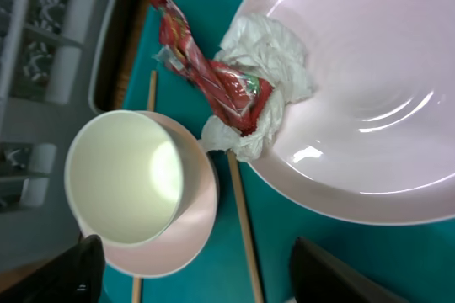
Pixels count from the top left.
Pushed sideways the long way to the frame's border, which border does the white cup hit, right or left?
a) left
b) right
b) right
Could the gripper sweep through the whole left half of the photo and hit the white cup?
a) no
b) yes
b) yes
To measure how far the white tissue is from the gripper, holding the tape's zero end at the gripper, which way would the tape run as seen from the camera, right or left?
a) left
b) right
b) right
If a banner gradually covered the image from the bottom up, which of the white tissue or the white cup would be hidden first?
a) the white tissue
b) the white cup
b) the white cup
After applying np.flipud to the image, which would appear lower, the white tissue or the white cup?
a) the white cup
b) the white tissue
b) the white tissue
